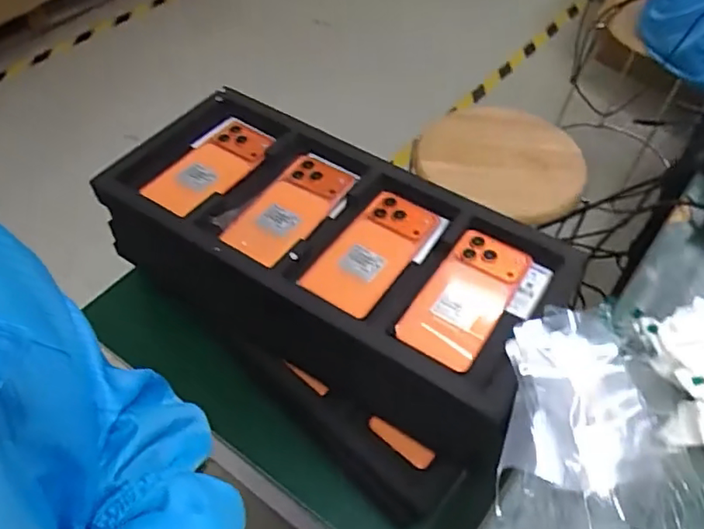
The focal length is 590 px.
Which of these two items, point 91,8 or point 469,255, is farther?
point 91,8

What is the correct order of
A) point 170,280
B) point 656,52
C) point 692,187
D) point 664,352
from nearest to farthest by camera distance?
point 664,352 < point 692,187 < point 170,280 < point 656,52

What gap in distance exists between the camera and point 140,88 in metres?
1.823

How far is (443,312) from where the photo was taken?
22.04 inches

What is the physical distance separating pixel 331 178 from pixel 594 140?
51.02 inches

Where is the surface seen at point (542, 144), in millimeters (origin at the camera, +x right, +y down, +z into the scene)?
(336, -212, 1049)

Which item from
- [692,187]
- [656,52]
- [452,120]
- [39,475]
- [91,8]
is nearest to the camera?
[39,475]

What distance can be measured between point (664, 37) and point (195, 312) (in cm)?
105.2

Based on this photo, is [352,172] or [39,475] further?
[352,172]

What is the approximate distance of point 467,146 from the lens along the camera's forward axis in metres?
1.050

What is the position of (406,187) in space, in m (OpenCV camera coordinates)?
(0.060, -0.084, 0.653)

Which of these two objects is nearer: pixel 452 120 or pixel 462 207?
pixel 462 207

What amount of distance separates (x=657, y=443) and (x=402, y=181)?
14.22 inches

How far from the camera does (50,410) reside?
275 mm

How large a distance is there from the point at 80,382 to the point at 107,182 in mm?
371

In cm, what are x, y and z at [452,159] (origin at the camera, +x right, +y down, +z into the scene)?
(17.3, -18.1, 103.1)

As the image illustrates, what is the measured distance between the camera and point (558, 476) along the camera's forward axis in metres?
0.402

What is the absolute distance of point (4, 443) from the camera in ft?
0.801

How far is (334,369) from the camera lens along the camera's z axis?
60.5 cm

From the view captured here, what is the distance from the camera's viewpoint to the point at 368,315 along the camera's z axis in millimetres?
552

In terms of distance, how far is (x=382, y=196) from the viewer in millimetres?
652

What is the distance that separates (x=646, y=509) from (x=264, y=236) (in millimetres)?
404

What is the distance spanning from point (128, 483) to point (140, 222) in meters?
0.325
